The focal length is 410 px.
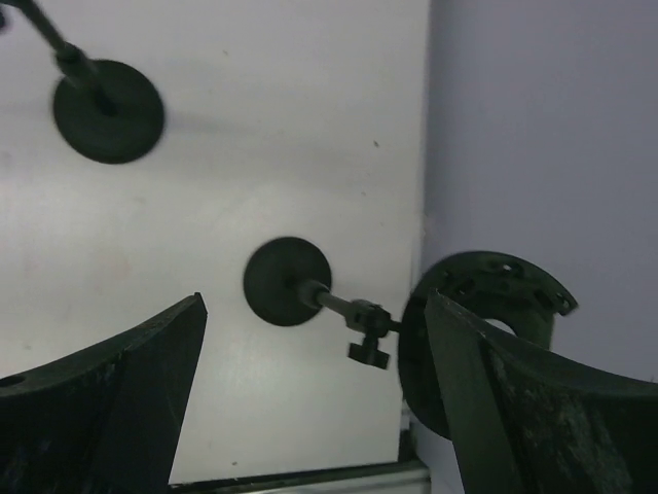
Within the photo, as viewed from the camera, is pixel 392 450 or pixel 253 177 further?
pixel 392 450

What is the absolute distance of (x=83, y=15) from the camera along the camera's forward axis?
1.407 ft

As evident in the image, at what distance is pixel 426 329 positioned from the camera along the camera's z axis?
0.724 feet

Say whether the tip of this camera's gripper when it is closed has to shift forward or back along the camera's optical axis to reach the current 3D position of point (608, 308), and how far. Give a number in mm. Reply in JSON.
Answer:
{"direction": "forward", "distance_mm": 192}

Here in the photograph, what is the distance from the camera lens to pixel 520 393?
75 millimetres

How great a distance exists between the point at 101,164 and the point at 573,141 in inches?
19.12

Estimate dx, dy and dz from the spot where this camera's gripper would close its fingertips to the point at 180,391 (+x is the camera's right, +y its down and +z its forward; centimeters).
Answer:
(-4.0, 2.4, -2.6)

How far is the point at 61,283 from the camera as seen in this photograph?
0.429 metres

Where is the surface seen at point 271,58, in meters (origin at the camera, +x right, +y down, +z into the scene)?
(-0.073, -0.234, 0.492)

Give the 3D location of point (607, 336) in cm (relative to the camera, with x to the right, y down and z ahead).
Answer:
(23.5, 7.4, 34.0)

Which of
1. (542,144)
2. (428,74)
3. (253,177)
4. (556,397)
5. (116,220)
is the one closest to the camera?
(556,397)

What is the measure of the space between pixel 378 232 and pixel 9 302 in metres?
0.425

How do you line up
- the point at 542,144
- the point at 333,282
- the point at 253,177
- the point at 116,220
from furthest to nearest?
the point at 333,282, the point at 253,177, the point at 116,220, the point at 542,144

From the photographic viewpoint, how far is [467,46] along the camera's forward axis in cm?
53.4

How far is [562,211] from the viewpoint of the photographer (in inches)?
15.28

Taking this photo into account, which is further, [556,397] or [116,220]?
[116,220]

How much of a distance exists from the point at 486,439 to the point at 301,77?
492mm

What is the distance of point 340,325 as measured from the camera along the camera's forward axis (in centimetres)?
52.8

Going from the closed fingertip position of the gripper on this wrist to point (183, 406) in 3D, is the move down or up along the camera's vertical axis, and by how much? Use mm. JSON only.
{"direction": "down", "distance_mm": 30}

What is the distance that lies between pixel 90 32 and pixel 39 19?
22.5 cm

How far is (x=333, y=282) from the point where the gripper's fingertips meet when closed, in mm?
375

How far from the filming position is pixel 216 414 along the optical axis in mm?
482

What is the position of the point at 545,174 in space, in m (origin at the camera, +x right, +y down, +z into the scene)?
(0.219, -0.076, 0.410)

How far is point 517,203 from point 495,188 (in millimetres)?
41

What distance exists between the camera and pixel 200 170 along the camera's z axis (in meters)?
0.470

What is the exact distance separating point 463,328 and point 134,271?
0.429 meters

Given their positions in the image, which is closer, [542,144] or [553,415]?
[553,415]
